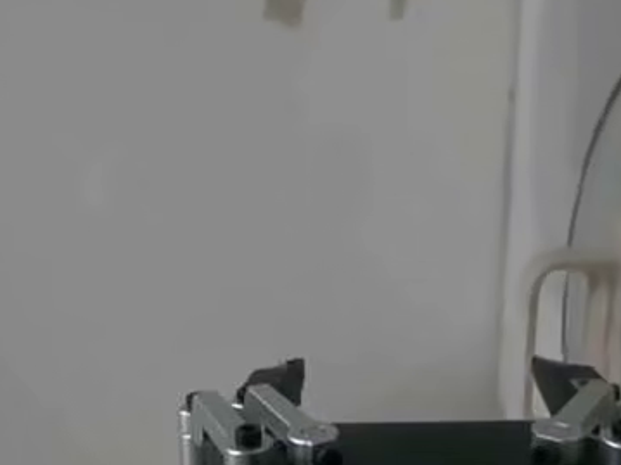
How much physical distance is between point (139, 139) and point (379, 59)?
0.283 m

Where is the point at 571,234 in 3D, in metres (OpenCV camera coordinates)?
(0.178, 0.001, 0.367)

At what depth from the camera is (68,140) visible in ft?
2.237

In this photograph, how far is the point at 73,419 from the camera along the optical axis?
0.759 m

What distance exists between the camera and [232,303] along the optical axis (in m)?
0.689

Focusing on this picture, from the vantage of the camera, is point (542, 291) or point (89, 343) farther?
point (89, 343)

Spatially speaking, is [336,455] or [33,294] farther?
[33,294]

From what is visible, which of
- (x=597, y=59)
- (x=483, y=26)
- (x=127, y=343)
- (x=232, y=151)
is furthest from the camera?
(x=127, y=343)

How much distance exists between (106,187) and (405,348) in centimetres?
39.2

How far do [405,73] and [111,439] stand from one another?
57.8cm

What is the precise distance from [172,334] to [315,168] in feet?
0.878

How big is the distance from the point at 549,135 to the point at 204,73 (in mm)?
375

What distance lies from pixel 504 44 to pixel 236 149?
0.313 m

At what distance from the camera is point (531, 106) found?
51.2cm

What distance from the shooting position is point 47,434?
770mm

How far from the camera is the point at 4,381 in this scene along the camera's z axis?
762 mm

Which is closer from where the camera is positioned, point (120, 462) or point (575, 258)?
point (575, 258)

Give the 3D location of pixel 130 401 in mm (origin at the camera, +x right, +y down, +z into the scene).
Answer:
(-220, 210, 740)

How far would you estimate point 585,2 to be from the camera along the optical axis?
1.192ft

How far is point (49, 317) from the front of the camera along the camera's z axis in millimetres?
733

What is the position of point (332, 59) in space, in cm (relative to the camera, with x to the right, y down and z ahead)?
(2.6, -18.5, 61.2)

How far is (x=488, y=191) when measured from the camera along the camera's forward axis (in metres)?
0.611

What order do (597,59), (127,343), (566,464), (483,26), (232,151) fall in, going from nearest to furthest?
(566,464)
(597,59)
(483,26)
(232,151)
(127,343)
